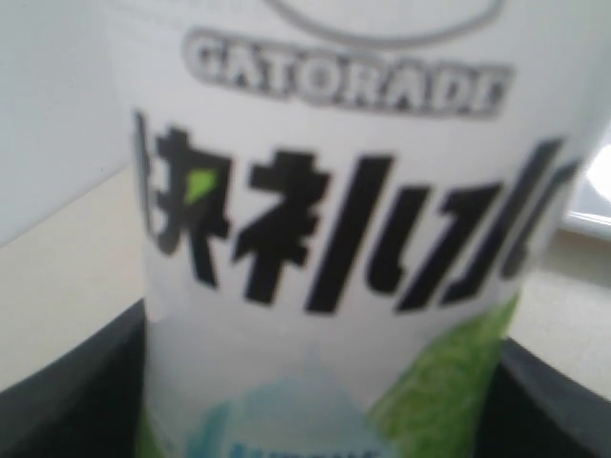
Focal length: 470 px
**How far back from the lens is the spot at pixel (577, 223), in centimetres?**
17.7 cm

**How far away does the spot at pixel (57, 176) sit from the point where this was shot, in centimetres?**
29.8 cm

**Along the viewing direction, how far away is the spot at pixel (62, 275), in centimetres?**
23.7 cm

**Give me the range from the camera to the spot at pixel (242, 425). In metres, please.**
0.067 m

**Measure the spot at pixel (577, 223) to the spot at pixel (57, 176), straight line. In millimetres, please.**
285 mm

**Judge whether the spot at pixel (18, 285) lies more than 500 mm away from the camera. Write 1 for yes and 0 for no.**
0

